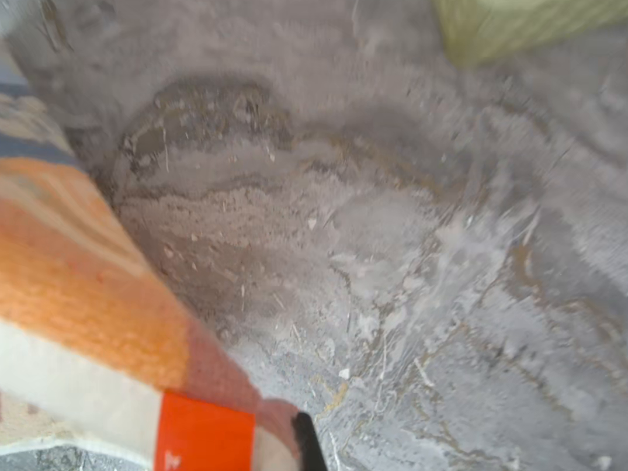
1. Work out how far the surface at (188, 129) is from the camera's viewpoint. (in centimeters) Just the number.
25.0
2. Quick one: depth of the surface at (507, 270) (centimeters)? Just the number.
23.6
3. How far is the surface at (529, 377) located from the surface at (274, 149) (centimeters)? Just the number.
19.3
